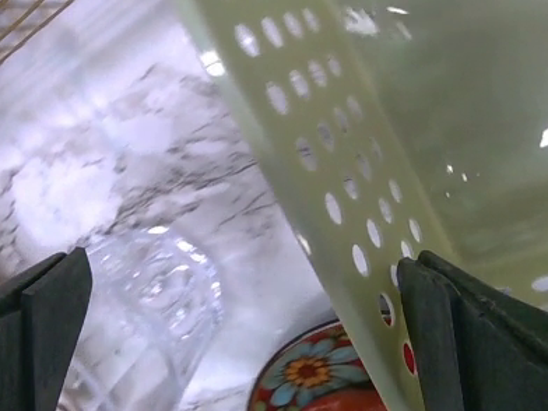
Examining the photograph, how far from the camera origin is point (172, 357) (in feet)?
0.881

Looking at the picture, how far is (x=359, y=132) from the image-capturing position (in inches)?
6.43

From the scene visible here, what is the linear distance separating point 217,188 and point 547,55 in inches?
5.05

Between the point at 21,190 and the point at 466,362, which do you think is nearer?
the point at 466,362

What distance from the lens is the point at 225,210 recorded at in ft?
0.750

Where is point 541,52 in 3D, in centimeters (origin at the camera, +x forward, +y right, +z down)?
(16.7, 8.2, -4.7)

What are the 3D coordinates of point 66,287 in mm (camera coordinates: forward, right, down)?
(133, -50, 20)

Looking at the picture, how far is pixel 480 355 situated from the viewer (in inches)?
3.80

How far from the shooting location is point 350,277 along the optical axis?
0.410 feet

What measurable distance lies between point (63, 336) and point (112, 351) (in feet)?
0.501

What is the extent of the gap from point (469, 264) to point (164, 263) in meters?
0.132

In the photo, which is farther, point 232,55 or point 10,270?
point 10,270

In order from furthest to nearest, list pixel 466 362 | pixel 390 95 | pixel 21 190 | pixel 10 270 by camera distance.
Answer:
pixel 10 270 > pixel 21 190 > pixel 390 95 > pixel 466 362

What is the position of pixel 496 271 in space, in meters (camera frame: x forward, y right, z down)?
(0.191, 0.077, 0.023)

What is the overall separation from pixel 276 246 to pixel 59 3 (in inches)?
5.21

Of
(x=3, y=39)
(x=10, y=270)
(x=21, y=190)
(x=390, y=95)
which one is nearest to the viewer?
(x=390, y=95)

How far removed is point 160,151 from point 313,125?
0.107 metres

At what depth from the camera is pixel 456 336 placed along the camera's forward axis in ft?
0.353

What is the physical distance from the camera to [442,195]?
192 millimetres

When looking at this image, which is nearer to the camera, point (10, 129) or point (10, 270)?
point (10, 129)

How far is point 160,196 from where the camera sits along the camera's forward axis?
23.7 centimetres

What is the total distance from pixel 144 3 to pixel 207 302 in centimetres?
13.1

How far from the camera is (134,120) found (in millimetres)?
227
